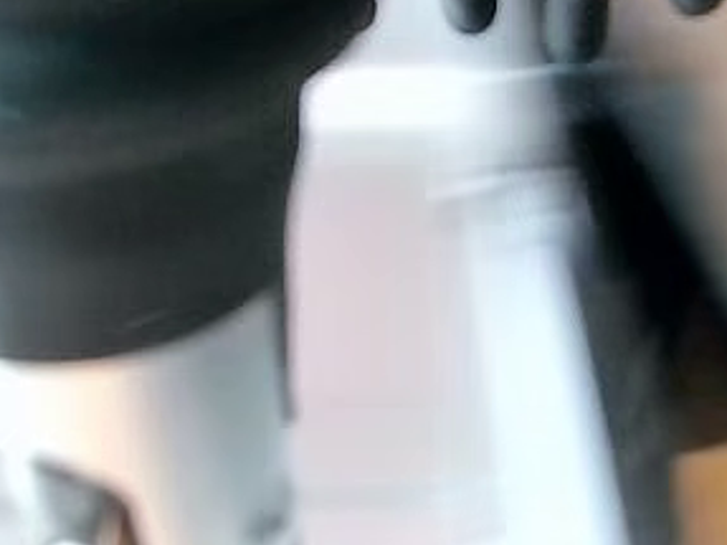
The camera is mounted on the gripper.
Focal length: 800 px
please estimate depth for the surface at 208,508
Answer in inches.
3.0 in

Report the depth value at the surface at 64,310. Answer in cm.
6.6 cm

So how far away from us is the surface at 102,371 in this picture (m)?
0.067 m

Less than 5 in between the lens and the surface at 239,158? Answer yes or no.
yes

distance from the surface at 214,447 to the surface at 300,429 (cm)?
37.8 cm

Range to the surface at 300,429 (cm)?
44.5 cm

